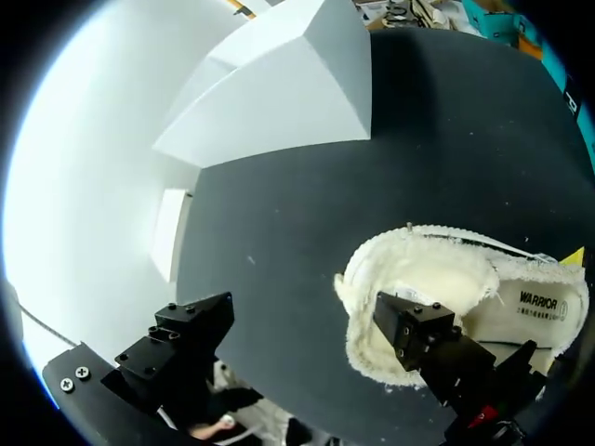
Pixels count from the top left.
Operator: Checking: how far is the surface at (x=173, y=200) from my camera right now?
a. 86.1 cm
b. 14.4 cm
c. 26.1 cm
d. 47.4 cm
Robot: a
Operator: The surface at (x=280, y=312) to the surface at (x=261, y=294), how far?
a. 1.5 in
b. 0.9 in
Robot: a
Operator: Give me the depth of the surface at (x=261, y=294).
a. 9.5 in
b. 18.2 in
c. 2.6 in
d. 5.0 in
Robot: a
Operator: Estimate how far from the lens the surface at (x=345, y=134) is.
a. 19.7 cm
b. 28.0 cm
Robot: a
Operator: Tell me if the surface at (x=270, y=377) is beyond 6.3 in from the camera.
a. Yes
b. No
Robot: a
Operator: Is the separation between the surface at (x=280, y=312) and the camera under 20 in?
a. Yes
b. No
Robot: a
